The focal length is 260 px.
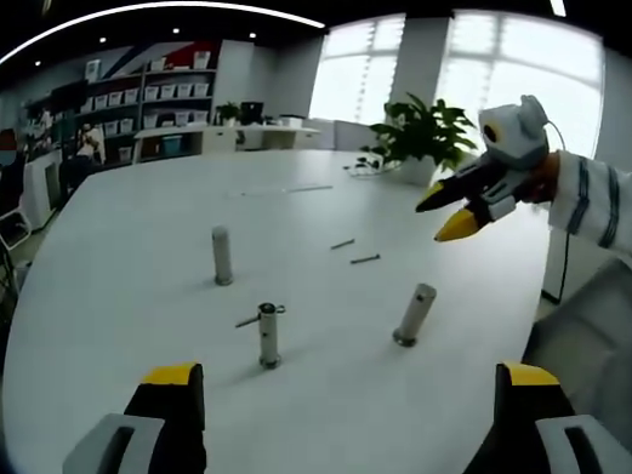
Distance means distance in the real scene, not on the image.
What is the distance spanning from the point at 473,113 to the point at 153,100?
4.935 m

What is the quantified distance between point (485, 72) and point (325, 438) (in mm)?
2948

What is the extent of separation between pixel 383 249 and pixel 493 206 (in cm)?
20.6

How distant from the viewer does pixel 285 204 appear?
1.754 ft

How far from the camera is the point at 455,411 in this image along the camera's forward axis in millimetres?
156

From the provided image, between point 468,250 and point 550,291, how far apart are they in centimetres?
217.6

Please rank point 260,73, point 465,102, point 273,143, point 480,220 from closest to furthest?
point 480,220 → point 465,102 → point 273,143 → point 260,73

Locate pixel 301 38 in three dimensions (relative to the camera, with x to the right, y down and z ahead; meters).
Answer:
(-0.417, -3.936, 3.966)

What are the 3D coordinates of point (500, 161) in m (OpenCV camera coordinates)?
(0.216, -0.095, 0.240)

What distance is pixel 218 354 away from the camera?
7.71 inches

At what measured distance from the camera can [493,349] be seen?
0.219 meters

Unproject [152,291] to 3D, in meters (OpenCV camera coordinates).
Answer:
(-0.191, 0.058, 0.249)

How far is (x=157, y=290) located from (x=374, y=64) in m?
3.716

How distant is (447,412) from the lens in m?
0.156

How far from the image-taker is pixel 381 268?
353mm

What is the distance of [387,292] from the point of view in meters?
0.303

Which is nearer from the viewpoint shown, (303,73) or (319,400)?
(319,400)

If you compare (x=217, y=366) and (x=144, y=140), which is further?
(x=144, y=140)

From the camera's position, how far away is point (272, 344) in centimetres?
18.0

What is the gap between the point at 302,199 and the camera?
1.881 ft

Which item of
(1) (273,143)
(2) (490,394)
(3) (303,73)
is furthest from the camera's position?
(3) (303,73)

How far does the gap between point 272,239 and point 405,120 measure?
79.2cm

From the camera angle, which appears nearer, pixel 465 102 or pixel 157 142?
pixel 465 102
